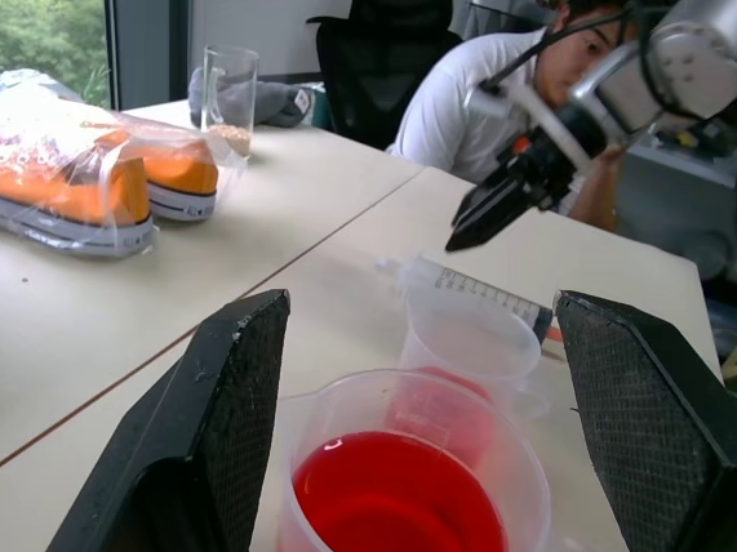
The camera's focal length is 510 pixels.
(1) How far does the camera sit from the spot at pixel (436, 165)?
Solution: 978 millimetres
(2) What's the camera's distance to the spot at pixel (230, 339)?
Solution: 74 millimetres
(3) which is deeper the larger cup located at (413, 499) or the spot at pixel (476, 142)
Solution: The spot at pixel (476, 142)
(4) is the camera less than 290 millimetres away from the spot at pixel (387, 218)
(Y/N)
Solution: N
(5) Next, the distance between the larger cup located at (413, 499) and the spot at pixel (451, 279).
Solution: 246 millimetres
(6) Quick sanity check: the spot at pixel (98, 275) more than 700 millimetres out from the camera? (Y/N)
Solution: N
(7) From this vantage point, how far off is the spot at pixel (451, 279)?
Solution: 450 millimetres
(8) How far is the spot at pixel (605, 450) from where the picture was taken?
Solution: 81 millimetres
